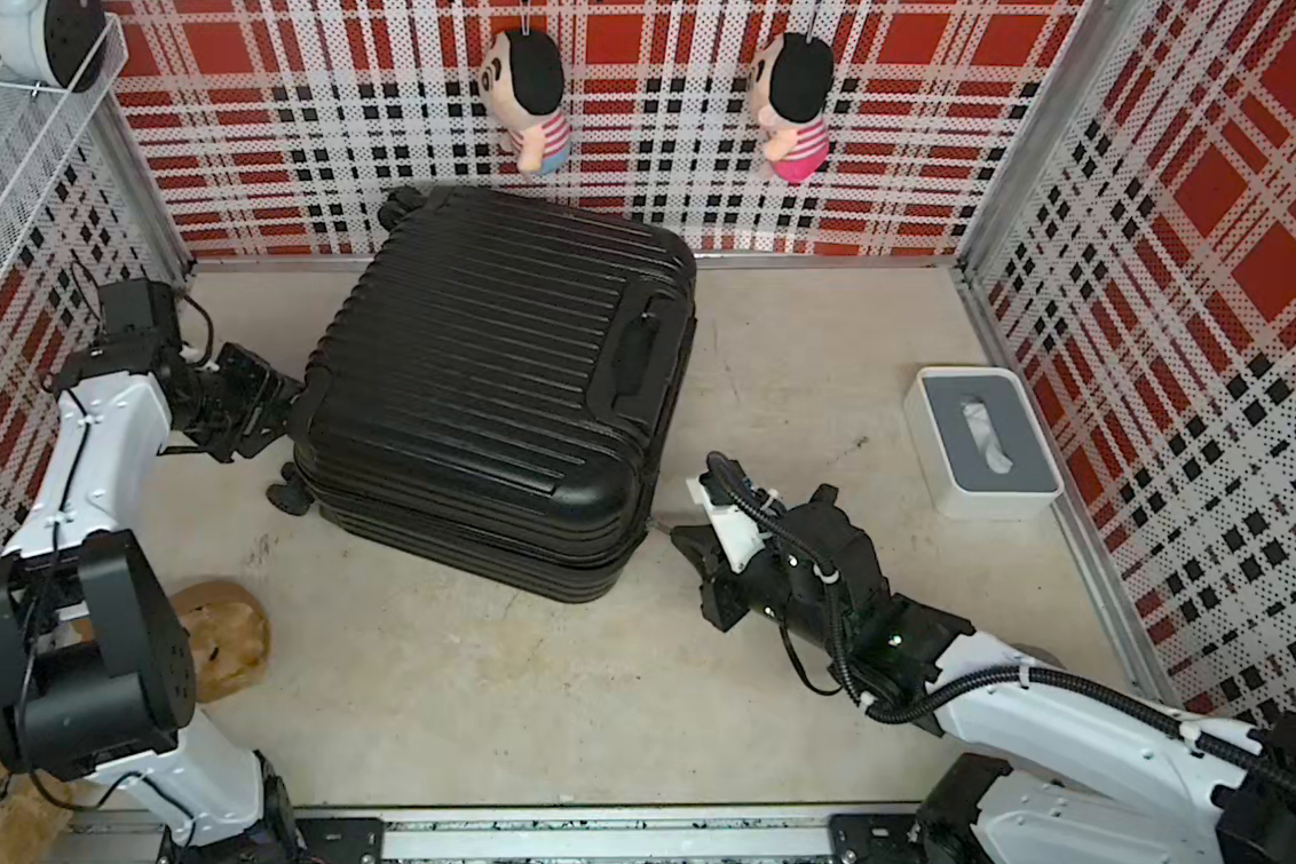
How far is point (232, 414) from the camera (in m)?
0.774
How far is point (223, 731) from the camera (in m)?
0.833
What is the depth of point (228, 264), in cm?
127.8
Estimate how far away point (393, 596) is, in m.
0.914
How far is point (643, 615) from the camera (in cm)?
89.5
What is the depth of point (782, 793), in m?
0.795
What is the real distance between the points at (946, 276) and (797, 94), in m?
0.445
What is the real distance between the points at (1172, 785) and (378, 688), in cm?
66.4
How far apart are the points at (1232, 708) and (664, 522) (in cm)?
58.2
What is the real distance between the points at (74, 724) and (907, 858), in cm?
69.3
